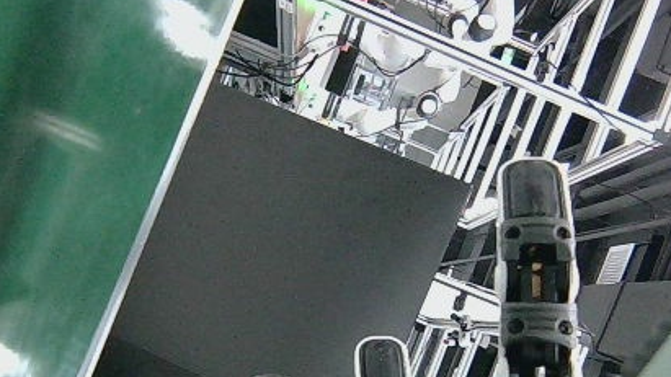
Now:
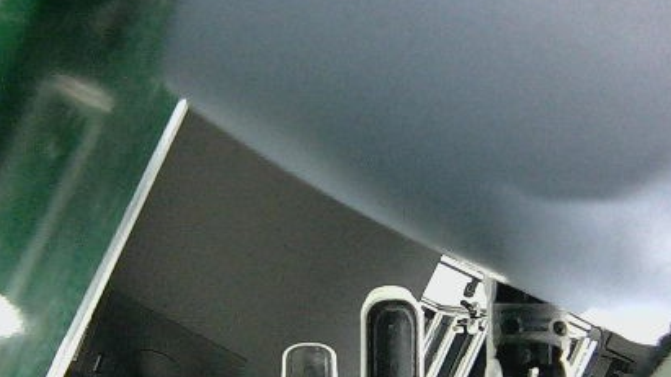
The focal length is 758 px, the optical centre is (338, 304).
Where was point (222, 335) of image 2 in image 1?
[217, 373]
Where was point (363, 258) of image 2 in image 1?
[353, 289]
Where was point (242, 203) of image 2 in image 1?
[230, 240]
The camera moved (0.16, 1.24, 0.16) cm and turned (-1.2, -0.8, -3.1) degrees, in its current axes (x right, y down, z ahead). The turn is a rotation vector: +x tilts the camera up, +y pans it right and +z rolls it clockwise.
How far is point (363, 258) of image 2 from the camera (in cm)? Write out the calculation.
Same point in image 1: (353, 289)
Lens distortion: small
Corrected for the turn = (353, 289) rotated by (1.2, 0.8, 3.1) degrees = (365, 274)
Parallax in y = 274 − 258 = 16 px
Pixels from centre = 274 − 304 = -30 px
Depth = (focal length × move down − pixels from centre × move ahead) ÷ parallax = (758 × 1.24 − (-30) × 0.16) ÷ 16 = (939.92 − (-4.8)) ÷ 16 = 944.72 ÷ 16 = 59.0 cm
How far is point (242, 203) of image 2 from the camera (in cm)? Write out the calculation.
Same point in image 1: (230, 240)
Lens distortion: small
Corrected for the turn = (230, 240) rotated by (1.2, 0.8, 3.1) degrees = (245, 219)
Parallax in y = 219 − 203 = 16 px
Pixels from centre = 219 − 304 = -85 px
Depth = (focal length × move down − pixels from centre × move ahead) ÷ parallax = (758 × 1.24 − (-85) × 0.16) ÷ 16 = (939.92 − (-13.6)) ÷ 16 = 953.52 ÷ 16 = 59.6 cm
